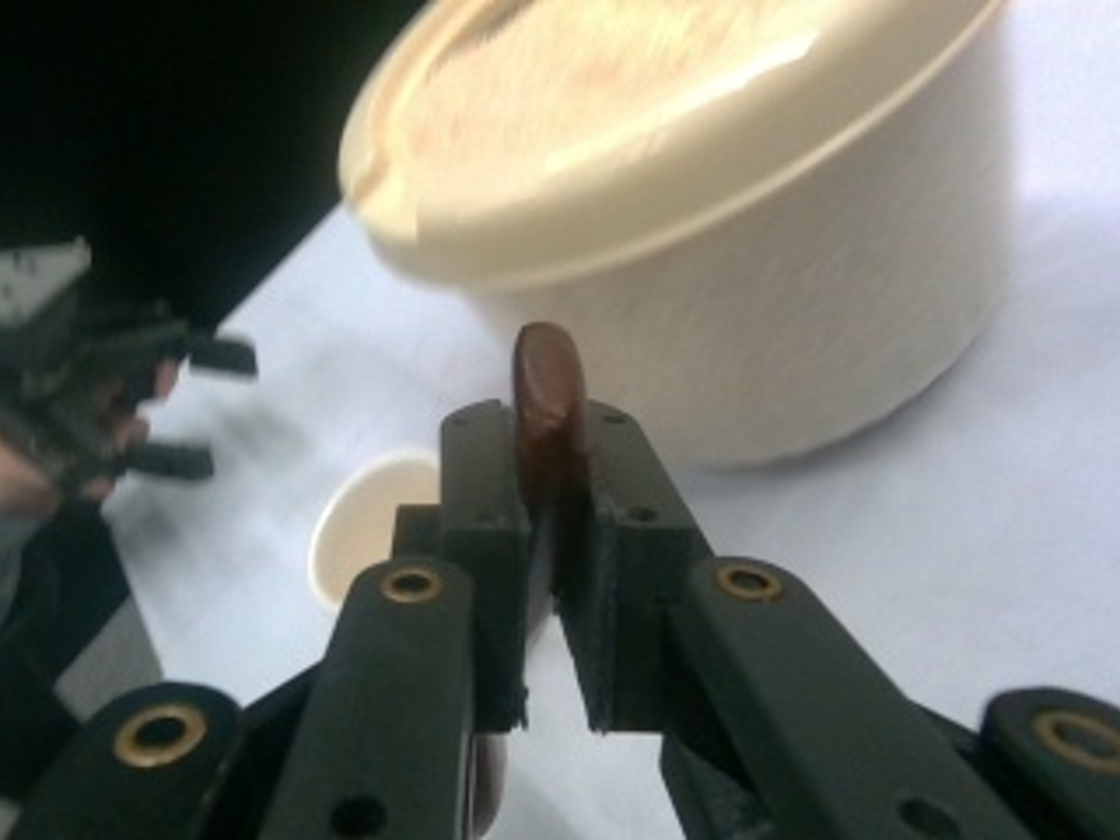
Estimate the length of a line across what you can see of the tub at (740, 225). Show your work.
Actual size ~ 17.6 cm
Edge pixels: (369, 232), (999, 232)
Apparent size = 999 - 369 = 630 px
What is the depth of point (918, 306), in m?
0.207
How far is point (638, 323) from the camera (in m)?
0.204
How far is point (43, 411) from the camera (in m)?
0.374
